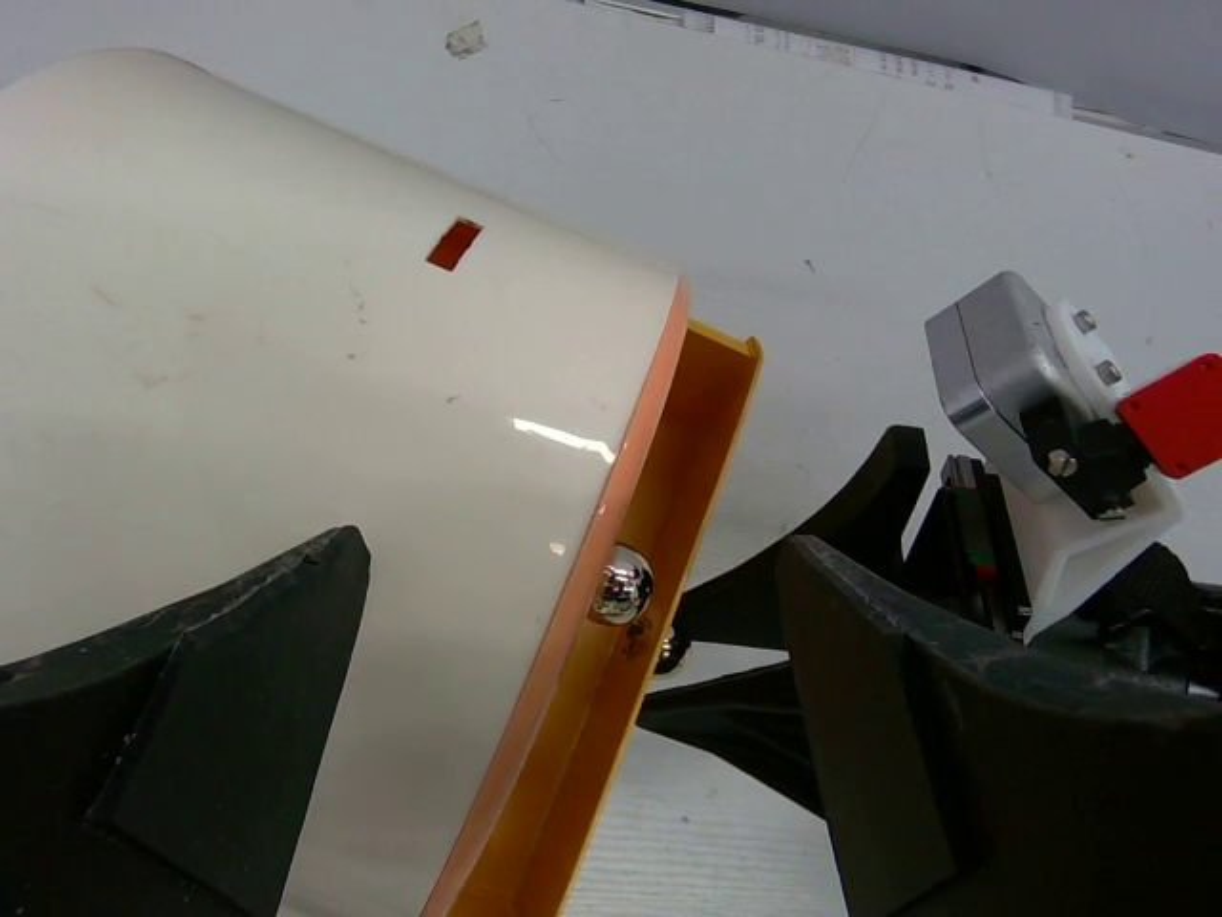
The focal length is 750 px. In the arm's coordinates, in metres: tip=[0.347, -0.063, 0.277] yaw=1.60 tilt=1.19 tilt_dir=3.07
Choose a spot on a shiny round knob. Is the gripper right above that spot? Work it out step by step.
Shiny round knob: pixel (625, 591)
Spot straight below the gripper: (562, 556)
Gap right in the image ≈ 0.025 m
Gap up in the image ≈ -0.002 m
Image right, in the arm's axes = (cos(yaw), sin(yaw)) = (cos(1.60), sin(1.60)) = (-0.029, 1.000)
Image up, in the arm's axes = (-sin(yaw), cos(yaw)) = (-1.000, -0.029)
Move = gap right × image right + gap up × image up = 0.025 × (-0.029, 1.000) + (-0.002) × (-1.000, -0.029) = (0.001, 0.025) m
Target = tip + move = (0.347, -0.063) + (0.001, 0.025) = (0.348, -0.038) m
Length of the move = √(0.001² + 0.025²) = 0.025 m
Lined up (within 0.02 m)? 0.025 ≥ 0.02, so no
